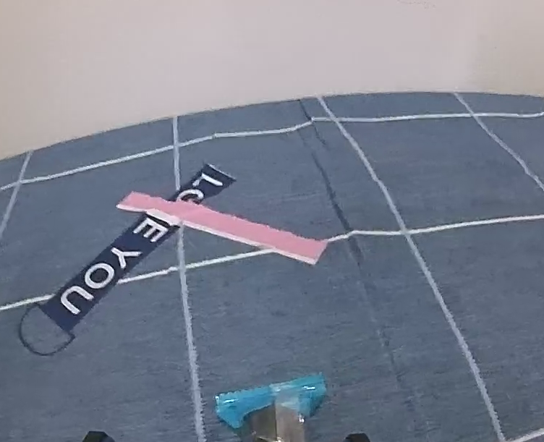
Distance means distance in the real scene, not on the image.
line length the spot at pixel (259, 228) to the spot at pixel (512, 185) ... 18.0 cm
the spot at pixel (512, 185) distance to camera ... 27.8 cm
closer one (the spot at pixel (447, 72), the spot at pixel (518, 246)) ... The spot at pixel (518, 246)
